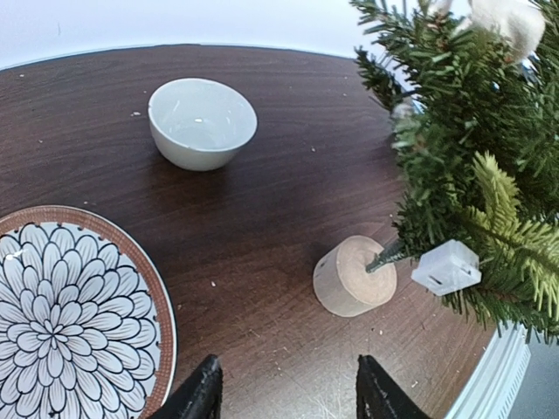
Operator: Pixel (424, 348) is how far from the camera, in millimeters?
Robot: About 321 mm from the camera.
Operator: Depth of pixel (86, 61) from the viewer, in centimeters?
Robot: Depth: 33.2 cm.
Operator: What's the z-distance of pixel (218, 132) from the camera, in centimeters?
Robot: The depth is 32.9 cm.
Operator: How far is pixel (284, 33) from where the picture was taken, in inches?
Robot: Approximately 22.5 in.
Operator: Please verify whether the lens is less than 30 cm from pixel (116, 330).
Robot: yes
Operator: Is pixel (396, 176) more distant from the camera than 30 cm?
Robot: yes
